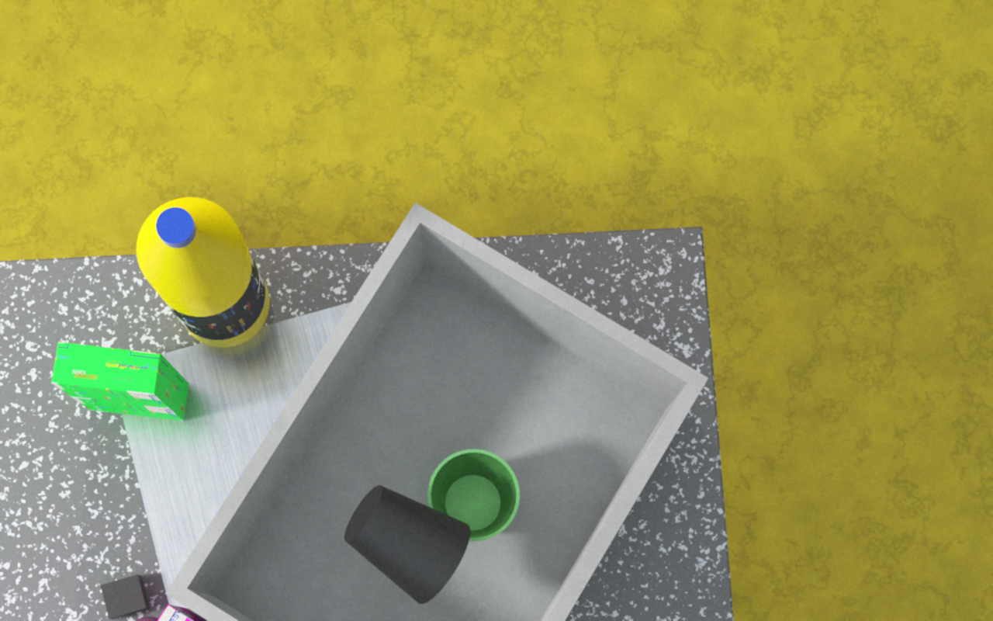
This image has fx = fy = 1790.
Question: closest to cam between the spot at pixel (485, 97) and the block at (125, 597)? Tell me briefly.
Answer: Looks like the block at (125, 597).

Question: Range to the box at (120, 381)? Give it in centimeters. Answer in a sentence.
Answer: It's about 155 centimetres away.

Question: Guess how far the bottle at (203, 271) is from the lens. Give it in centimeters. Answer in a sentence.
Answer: That's 147 centimetres.

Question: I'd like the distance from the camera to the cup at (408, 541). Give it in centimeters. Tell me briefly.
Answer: Looks like 153 centimetres.

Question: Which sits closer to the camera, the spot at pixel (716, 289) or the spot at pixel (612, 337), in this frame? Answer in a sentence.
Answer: I'd say the spot at pixel (612, 337).

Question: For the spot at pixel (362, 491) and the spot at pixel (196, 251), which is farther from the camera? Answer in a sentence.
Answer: The spot at pixel (362, 491), it's more distant.

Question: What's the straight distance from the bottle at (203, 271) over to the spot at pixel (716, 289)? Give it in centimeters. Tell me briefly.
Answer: ~121 centimetres

